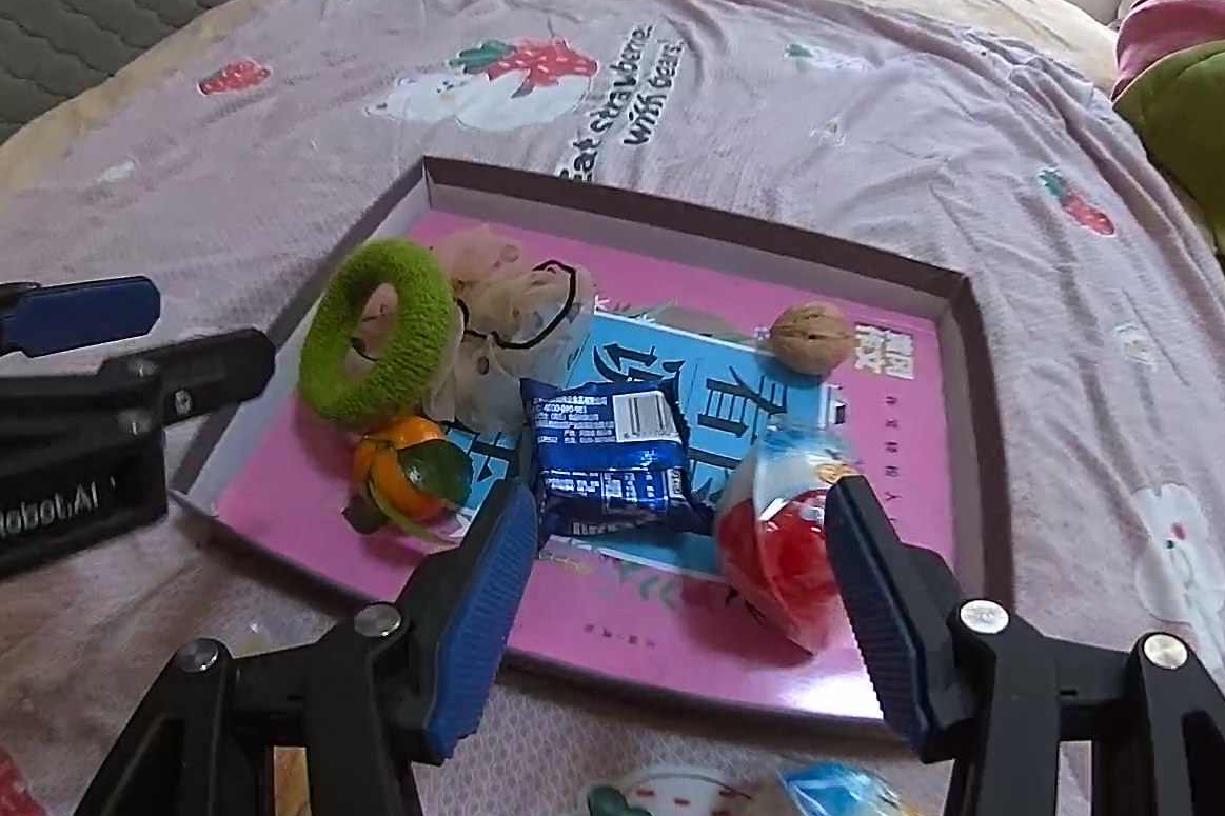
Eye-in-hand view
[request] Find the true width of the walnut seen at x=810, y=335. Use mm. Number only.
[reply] 35
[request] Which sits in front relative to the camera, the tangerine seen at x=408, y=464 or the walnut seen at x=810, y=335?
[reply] tangerine
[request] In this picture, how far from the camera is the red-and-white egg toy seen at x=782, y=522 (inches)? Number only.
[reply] 7.1
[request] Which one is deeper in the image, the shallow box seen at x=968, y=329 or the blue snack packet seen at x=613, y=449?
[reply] shallow box
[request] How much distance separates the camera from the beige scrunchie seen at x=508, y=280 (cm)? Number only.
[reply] 25.4
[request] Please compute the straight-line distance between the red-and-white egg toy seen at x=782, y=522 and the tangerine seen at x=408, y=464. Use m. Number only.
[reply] 0.122
